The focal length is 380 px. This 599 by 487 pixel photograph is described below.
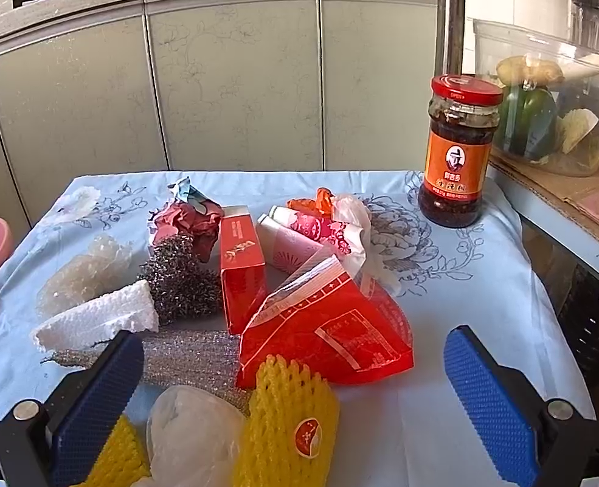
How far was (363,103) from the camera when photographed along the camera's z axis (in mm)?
917

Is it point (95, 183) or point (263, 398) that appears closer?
point (263, 398)

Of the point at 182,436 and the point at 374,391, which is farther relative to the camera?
the point at 374,391

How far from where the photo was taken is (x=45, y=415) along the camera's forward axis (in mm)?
63

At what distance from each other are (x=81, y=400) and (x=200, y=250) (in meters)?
0.226

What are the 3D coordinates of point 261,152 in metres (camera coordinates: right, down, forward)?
(-0.092, -0.222, 0.898)

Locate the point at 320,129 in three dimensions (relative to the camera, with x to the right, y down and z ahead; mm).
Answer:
(53, -287, 919)

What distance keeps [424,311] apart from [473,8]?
87.0 cm

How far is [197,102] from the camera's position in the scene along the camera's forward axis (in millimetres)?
775

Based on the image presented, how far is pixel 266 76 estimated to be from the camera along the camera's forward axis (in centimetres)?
79.7

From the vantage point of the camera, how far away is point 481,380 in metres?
0.085

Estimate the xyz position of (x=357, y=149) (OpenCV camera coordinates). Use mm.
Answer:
(158, -253, 989)

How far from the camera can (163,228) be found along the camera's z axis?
0.278m

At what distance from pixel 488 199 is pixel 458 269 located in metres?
0.116

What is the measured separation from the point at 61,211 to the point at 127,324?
9.86 inches

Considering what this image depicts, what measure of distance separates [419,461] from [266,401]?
3.60 inches

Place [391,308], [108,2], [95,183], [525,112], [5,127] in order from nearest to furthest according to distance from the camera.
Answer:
[391,308] < [525,112] < [95,183] < [108,2] < [5,127]

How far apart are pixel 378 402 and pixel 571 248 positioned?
272 mm

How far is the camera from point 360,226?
290 mm

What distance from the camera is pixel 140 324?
21.8 centimetres

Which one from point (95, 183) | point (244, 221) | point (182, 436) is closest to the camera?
point (182, 436)

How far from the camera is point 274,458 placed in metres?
0.136

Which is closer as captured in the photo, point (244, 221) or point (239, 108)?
point (244, 221)
